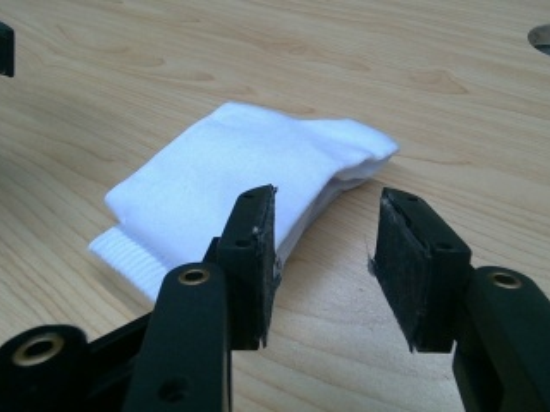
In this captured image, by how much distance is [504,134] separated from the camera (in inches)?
8.12

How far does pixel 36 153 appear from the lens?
244 mm

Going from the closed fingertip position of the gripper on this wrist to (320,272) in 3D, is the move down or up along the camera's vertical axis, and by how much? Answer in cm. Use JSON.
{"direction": "down", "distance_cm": 2.3}

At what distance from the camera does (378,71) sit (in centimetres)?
25.7

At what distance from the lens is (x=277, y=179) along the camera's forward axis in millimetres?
153

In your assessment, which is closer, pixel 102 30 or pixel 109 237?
pixel 109 237

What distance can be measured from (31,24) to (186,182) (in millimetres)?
313

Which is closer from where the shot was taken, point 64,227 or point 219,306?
point 219,306

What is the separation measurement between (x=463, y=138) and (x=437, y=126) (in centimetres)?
1.7

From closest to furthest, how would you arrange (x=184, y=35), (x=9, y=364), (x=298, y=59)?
1. (x=9, y=364)
2. (x=298, y=59)
3. (x=184, y=35)

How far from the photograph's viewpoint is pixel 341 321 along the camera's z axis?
0.502 feet

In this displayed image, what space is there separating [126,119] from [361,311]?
0.197 m

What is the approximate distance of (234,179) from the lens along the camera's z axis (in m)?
0.160

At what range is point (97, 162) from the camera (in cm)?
23.2

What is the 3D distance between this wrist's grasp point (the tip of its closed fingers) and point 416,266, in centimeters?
4.6

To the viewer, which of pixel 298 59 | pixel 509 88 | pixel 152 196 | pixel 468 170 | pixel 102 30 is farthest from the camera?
pixel 102 30

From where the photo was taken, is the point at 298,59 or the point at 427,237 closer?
the point at 427,237

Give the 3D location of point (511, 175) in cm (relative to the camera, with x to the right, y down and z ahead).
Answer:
(12.4, -1.6, 18.8)

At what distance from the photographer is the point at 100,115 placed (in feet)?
0.855

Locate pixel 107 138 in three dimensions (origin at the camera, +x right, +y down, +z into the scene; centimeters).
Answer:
(-10.7, -4.3, 24.4)

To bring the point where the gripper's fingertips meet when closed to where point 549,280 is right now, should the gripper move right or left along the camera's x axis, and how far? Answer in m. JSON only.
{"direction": "right", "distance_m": 0.102}

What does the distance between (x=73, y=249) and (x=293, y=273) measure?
0.112 meters

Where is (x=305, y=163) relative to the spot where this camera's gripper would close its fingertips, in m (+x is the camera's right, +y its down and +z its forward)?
(-0.003, -0.024, 0.041)

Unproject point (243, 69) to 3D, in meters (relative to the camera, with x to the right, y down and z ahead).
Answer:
(-0.023, -0.100, 0.276)

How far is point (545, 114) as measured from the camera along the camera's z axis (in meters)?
0.212

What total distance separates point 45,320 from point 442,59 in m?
0.283

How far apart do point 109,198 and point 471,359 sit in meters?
0.158
